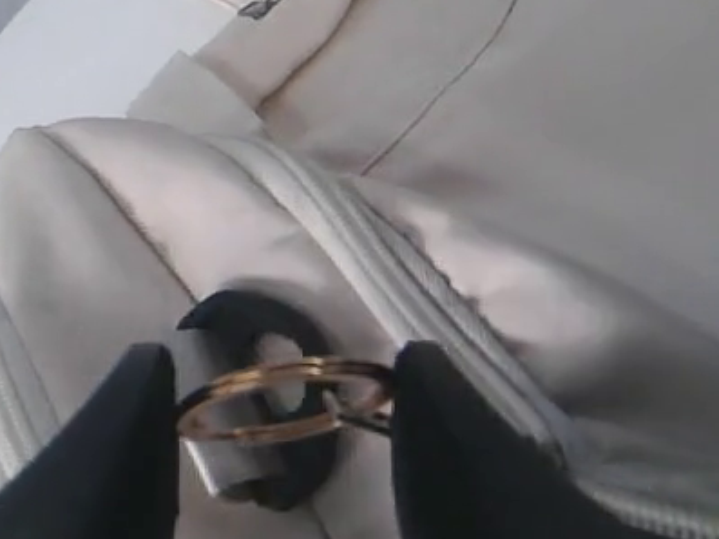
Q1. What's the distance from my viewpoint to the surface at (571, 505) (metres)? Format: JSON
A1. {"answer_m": 0.077}

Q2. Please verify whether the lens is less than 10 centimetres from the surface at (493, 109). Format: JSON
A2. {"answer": false}

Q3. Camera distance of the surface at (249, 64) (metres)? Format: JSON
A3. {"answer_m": 0.338}

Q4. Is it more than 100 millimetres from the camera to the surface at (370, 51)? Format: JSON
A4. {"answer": true}

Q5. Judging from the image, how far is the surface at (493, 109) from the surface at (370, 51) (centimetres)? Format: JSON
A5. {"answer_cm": 6.6}

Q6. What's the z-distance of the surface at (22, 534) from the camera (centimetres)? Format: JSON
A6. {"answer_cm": 7.0}

